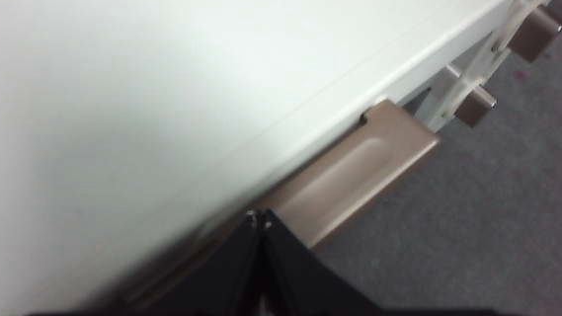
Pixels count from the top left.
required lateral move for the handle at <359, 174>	right
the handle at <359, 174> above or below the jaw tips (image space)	above
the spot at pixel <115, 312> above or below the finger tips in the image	below
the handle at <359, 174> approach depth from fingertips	0.04 meters
